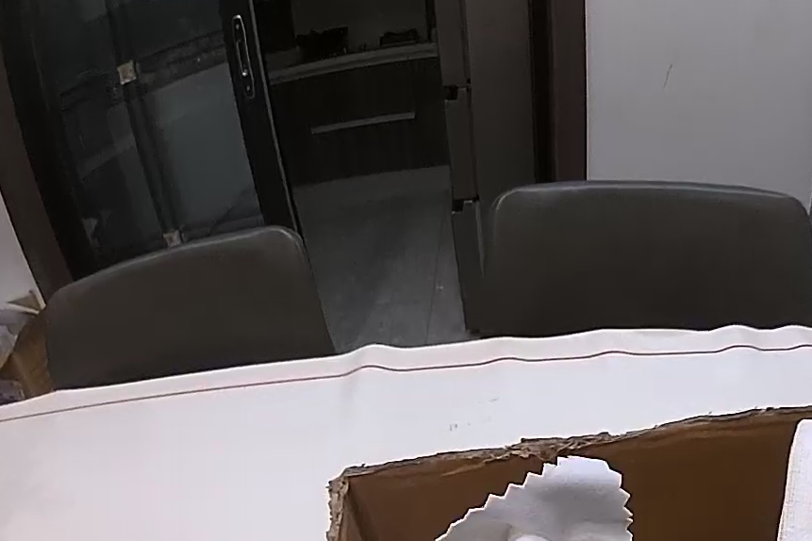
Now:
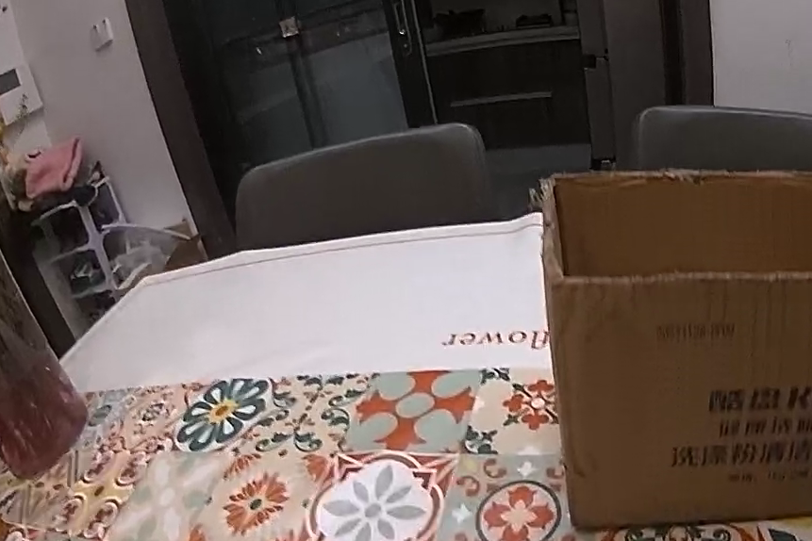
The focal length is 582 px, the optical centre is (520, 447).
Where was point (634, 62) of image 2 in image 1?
[498, 92]
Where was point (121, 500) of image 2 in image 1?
out of view
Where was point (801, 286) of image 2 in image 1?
out of view
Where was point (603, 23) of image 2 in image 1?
[465, 49]
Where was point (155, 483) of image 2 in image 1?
out of view
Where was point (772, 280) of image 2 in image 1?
out of view
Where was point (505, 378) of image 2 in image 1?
out of view
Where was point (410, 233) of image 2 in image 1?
[228, 374]
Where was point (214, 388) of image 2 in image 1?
out of view
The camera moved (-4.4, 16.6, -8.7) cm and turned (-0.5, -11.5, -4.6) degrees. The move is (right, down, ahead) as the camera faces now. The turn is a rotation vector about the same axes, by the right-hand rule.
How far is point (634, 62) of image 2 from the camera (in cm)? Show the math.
Match in image 1: (498, 92)
Lens distortion: too large to triangulate
Depth ≈ 131.4 cm
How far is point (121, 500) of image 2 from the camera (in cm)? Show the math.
Match in image 1: out of view, so can't triangulate
Depth ≈ 39.6 cm
